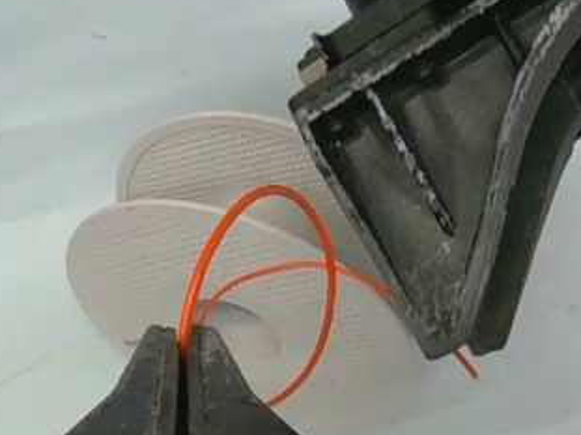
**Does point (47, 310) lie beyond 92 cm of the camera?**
no

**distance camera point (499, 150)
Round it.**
roughly 23 cm

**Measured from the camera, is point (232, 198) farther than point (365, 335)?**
yes

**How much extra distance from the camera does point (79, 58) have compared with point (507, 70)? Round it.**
roughly 47 cm

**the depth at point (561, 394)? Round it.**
roughly 54 cm

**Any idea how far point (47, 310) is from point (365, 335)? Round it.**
roughly 25 cm

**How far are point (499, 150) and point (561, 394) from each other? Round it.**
roughly 36 cm

